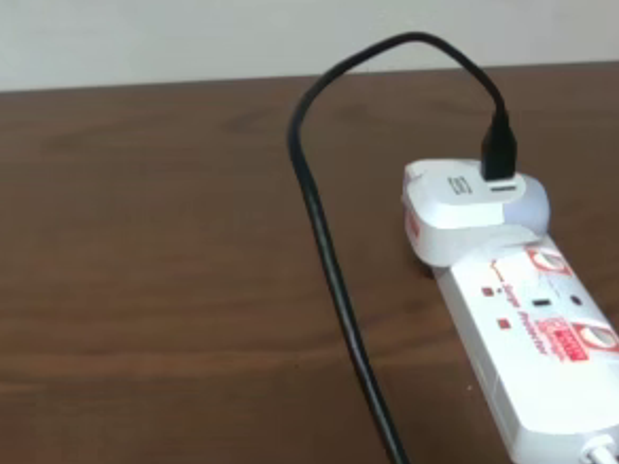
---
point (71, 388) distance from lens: 32 cm
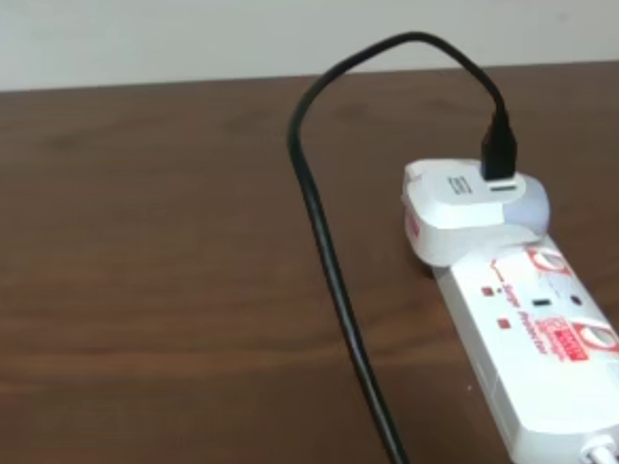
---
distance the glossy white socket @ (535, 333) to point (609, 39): 41 cm
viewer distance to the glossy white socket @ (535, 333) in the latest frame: 31 cm
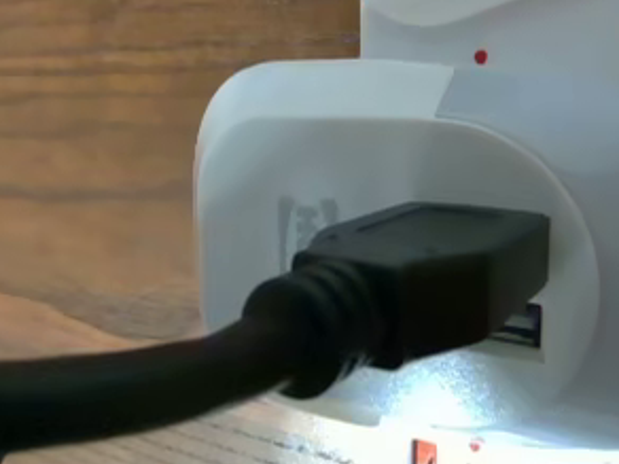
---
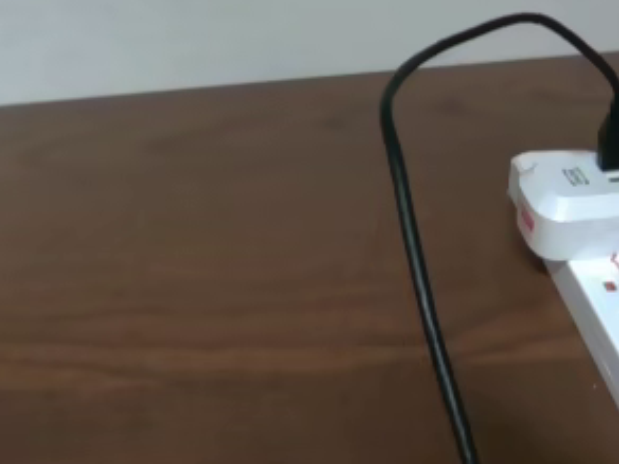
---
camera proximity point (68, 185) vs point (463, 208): point (463, 208)
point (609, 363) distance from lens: 30 cm
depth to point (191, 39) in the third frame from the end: 57 cm
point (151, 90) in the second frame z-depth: 59 cm
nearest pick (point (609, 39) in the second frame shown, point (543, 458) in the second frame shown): point (543, 458) in the second frame shown
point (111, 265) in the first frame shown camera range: 39 cm
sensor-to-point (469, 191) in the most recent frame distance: 44 cm
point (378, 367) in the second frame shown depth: 33 cm
